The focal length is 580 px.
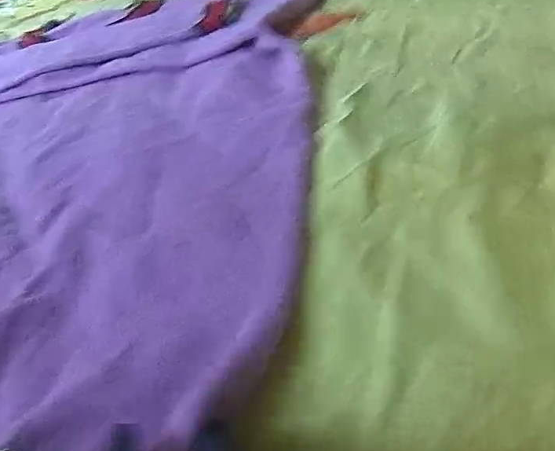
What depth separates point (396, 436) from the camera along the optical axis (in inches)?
5.84

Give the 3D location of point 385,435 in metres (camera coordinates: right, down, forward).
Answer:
(0.030, 0.055, 0.149)

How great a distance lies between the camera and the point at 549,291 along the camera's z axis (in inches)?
7.04

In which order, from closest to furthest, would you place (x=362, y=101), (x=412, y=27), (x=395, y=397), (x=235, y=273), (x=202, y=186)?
(x=395, y=397)
(x=235, y=273)
(x=202, y=186)
(x=362, y=101)
(x=412, y=27)

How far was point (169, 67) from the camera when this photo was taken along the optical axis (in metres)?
0.41

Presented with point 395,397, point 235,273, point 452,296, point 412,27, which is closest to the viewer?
point 395,397

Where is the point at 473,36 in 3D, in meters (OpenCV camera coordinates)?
(0.134, -0.127, 0.365)

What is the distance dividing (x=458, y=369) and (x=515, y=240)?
0.06 m

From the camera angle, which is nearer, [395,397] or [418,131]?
[395,397]

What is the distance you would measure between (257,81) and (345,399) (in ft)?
0.79

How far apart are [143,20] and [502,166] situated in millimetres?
399

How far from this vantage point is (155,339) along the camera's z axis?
19.3 centimetres

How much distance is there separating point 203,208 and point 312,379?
10.7 centimetres

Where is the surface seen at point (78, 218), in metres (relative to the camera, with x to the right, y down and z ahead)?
(-0.093, -0.004, 0.267)

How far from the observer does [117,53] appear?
460 mm

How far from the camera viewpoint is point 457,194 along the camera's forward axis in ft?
0.75

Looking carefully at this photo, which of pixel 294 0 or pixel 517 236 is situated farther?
pixel 294 0

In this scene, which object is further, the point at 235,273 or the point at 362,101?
the point at 362,101

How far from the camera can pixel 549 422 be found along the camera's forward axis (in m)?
0.14

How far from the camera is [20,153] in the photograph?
0.35 m

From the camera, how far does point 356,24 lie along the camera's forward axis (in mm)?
419

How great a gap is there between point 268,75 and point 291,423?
0.25 meters

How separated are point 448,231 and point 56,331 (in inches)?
5.88
